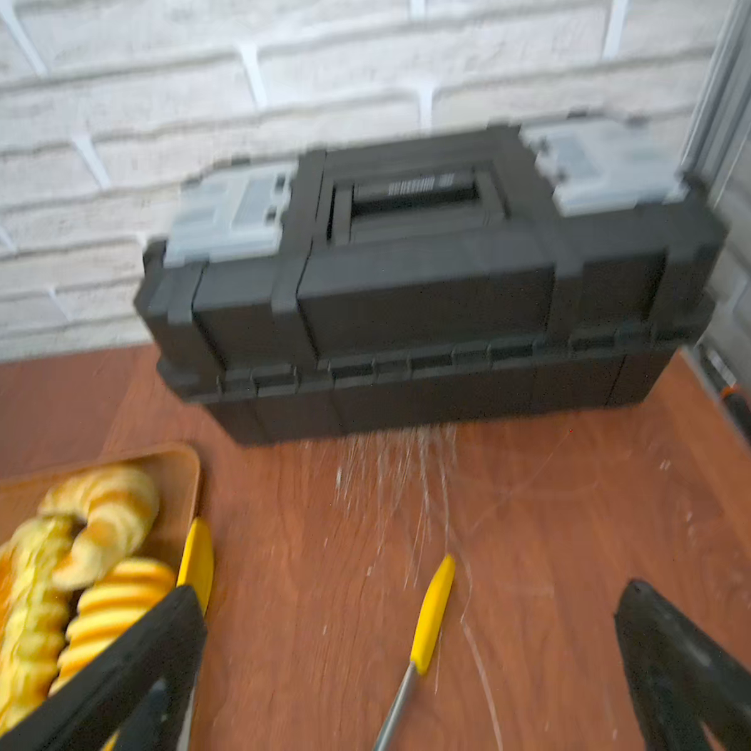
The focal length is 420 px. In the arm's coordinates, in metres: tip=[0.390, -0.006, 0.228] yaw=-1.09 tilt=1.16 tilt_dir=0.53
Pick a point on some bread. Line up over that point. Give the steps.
Bread: at (109, 496)
Going straight down, the gripper lands at: (450, 699)
Gap right in the picture ≈ -0.260 m
Gap up in the picture ≈ 0.115 m
Picture right, in the arm's axes = (cos(yaw), sin(yaw)) = (cos(-1.09), sin(-1.09)) = (0.462, -0.887)
Picture up, in the arm's axes = (-sin(yaw), cos(yaw)) = (0.887, 0.462)
Move = gap right * picture right + gap up * picture up = -0.260 * (0.462, -0.887) + 0.115 * (0.887, 0.462) = (-0.018, 0.284) m
New position = tip + move = (0.390, -0.006) + (-0.018, 0.284) = (0.372, 0.278) m
Length of the move = sqrt((-0.018)^2 + 0.284^2) = 0.285 m
Lined up before the move (within 0.02 m)? 0.285 >= 0.02, so no
